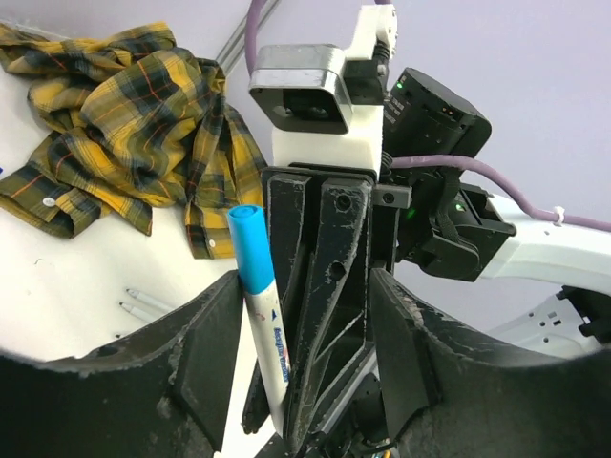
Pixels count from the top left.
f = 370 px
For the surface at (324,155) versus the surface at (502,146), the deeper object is the surface at (502,146).
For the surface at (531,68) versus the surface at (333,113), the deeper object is the surface at (531,68).
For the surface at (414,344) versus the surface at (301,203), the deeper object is the surface at (301,203).
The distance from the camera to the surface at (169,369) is 70mm.
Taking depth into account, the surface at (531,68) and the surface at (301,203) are 657mm apart.
